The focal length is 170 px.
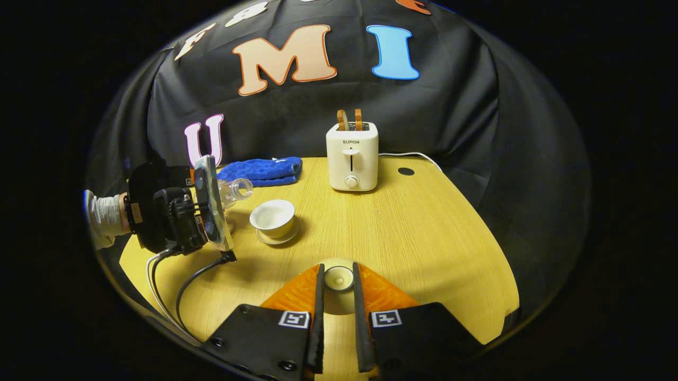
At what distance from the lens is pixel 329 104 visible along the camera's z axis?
528 mm

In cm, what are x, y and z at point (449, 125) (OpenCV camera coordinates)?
(40.2, -28.9, 47.9)

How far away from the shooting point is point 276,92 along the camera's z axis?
0.493m

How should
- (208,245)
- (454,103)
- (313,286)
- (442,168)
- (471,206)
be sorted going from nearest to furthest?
(313,286)
(208,245)
(471,206)
(454,103)
(442,168)

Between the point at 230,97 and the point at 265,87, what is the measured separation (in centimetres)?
17.0

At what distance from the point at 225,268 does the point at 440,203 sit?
50.4cm

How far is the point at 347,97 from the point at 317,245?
540 millimetres

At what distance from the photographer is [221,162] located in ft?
2.267

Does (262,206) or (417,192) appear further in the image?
(417,192)

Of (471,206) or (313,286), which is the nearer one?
(313,286)

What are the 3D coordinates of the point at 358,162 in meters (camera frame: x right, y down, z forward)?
(0.042, -0.086, 0.382)

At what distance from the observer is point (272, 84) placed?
0.465 m

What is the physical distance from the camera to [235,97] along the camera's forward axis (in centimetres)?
47.7

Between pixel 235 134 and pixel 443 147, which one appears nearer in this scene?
pixel 443 147

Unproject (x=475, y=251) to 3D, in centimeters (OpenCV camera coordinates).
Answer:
(26.3, 12.4, 23.2)

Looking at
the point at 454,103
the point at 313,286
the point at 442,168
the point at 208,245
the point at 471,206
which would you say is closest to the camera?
the point at 313,286

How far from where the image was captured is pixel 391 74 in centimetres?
41.9

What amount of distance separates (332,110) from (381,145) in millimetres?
232

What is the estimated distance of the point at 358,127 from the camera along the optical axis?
16.43 inches

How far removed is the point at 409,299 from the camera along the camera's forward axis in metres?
0.082

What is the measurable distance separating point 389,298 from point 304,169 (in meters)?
0.558

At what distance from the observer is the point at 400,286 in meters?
0.210

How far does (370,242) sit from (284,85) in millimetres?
634
